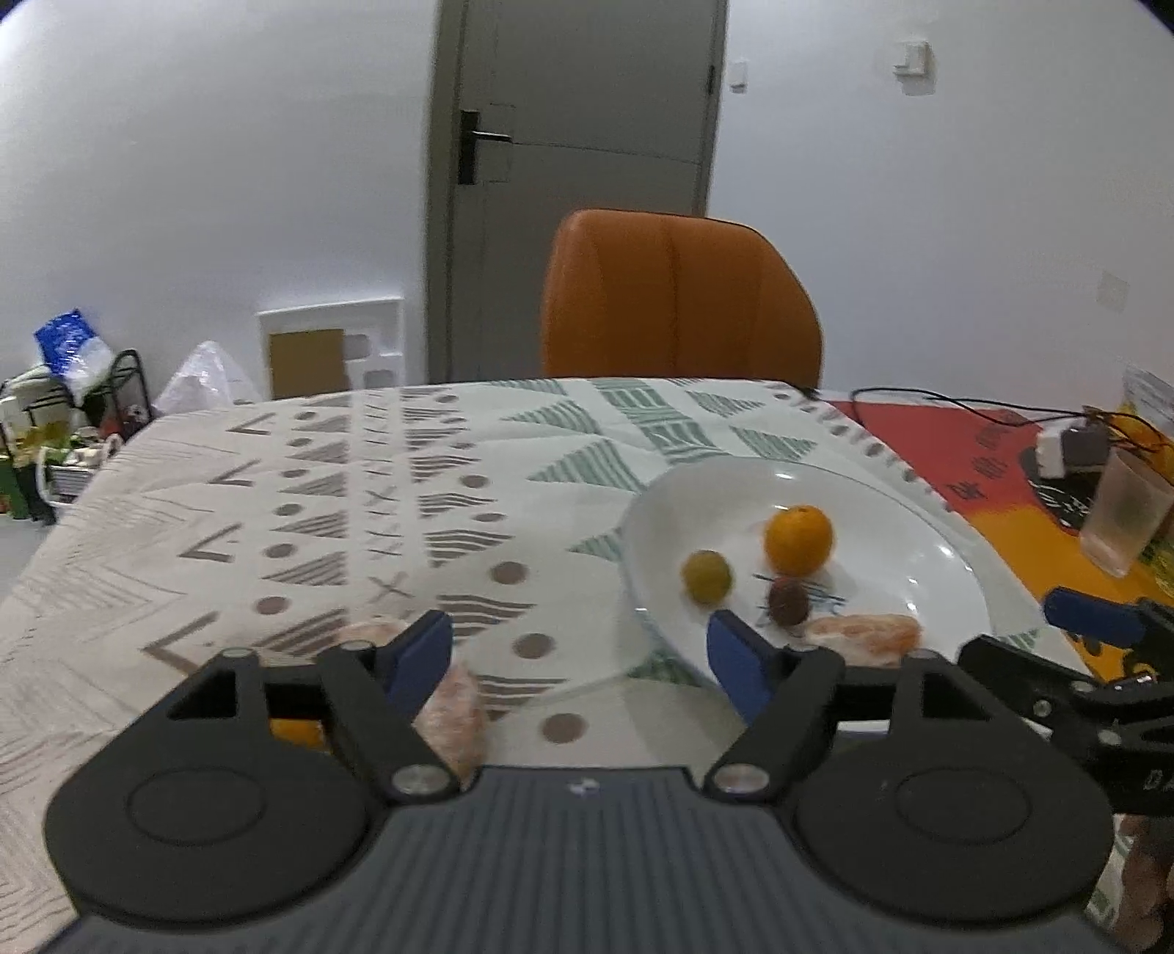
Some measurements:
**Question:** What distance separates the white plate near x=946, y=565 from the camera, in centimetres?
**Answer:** approx. 26.7 centimetres

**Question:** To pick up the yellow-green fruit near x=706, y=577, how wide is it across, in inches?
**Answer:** approx. 1.1 inches

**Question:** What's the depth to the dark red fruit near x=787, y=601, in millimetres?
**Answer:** approx. 248 millimetres

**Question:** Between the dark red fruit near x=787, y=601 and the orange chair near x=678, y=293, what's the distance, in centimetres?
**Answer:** approx. 64.7 centimetres

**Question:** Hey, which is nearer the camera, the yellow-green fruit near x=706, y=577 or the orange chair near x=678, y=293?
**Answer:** the yellow-green fruit

